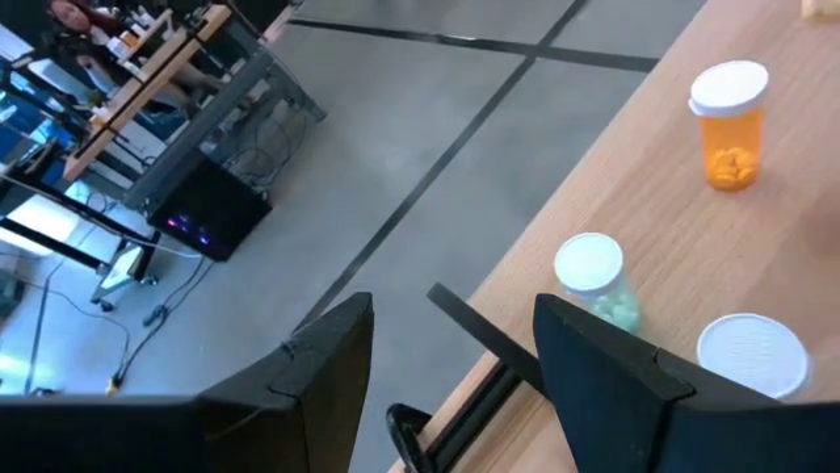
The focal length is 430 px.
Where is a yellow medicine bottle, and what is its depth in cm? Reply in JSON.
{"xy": [730, 86], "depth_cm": 17.3}
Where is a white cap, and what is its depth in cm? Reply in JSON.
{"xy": [751, 348], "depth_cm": 12.5}
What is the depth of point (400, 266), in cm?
171.5
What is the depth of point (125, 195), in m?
2.385
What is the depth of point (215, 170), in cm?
235.2
